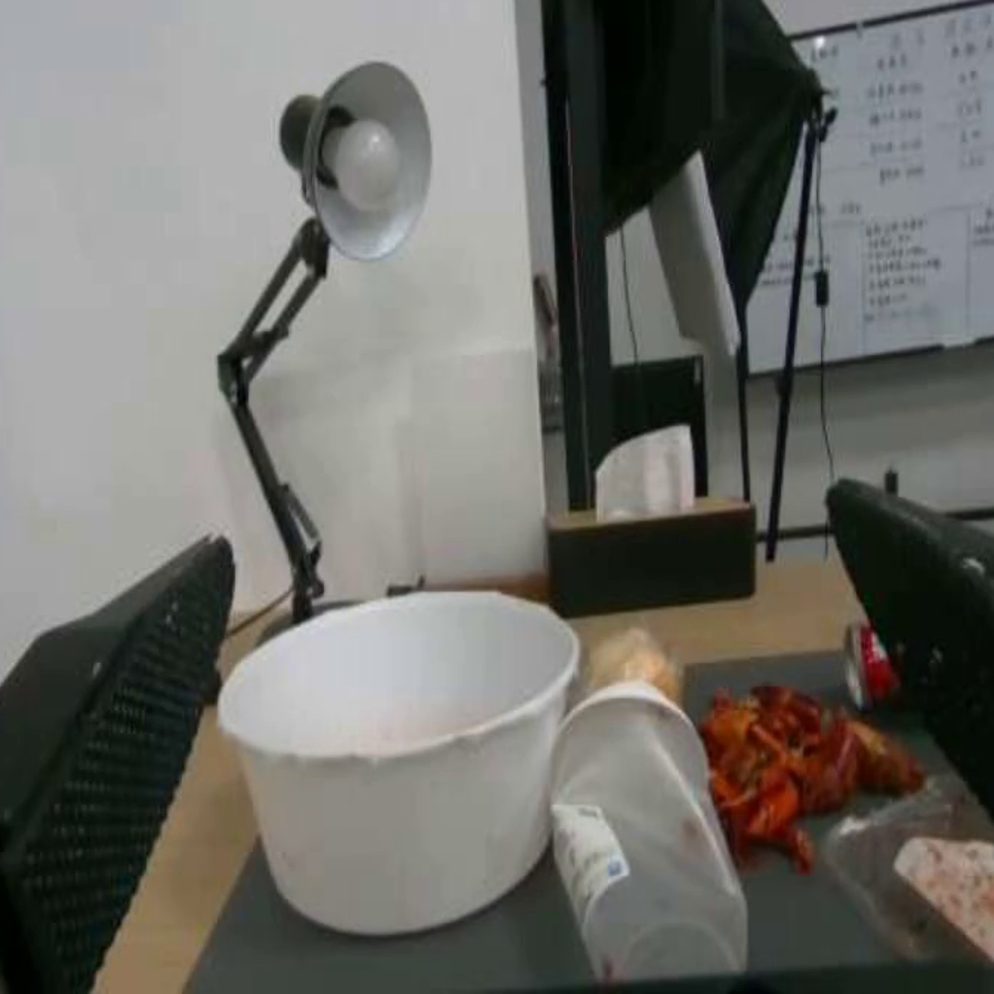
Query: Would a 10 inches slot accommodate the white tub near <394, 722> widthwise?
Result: Yes.
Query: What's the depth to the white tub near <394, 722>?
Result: 54.7 centimeters.
